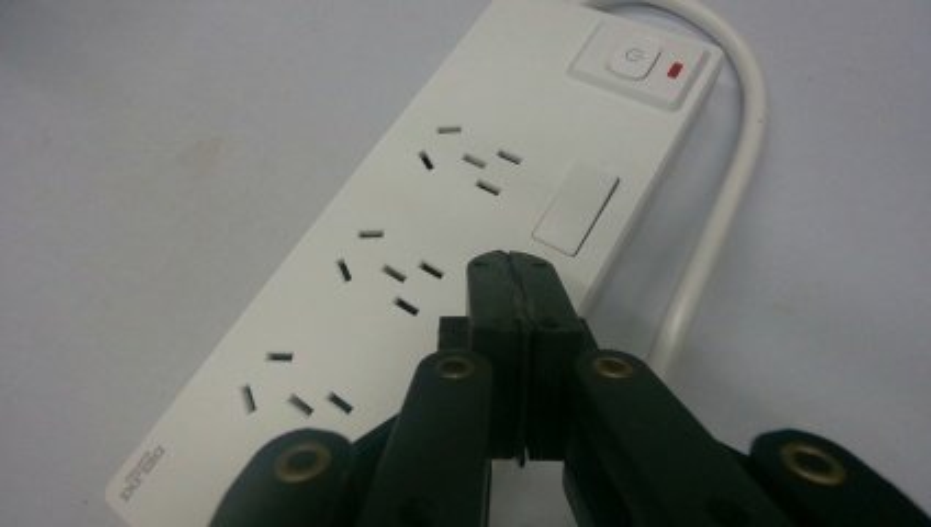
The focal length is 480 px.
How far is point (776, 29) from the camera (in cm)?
18.5
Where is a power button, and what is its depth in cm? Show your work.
Position in the image: (635, 55)
Opposite edges: (617, 47), (652, 64)
Span in the image = sqrt((652 - 617)^2 + (64 - 47)^2) = 39 px
Actual span: about 1.3 cm
Distance = focal length * actual span / span in the image = 480 * 1.3 / 39 = 16.0 cm
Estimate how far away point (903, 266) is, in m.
0.143
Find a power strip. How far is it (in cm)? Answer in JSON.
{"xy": [514, 163], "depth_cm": 15.0}
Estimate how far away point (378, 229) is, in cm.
14.8
